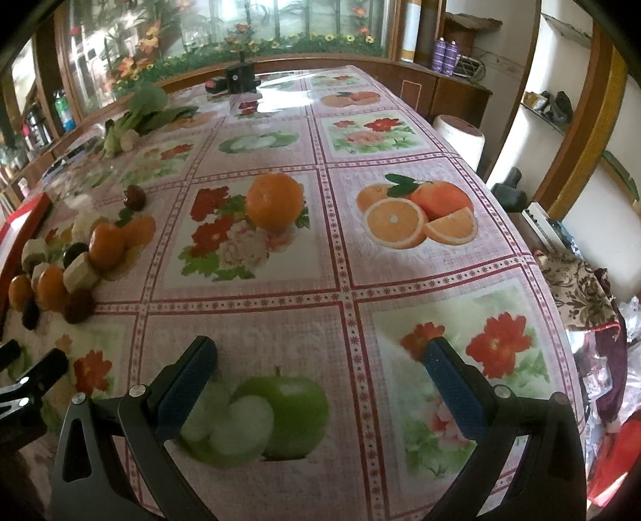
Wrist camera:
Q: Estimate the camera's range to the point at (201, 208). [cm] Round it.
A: 17
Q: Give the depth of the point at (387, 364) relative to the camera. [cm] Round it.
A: 10
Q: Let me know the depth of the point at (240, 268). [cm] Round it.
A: 14
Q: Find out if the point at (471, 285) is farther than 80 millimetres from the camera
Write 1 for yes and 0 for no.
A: 1
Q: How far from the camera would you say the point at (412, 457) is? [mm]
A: 77
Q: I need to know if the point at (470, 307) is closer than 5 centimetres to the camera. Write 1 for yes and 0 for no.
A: 0
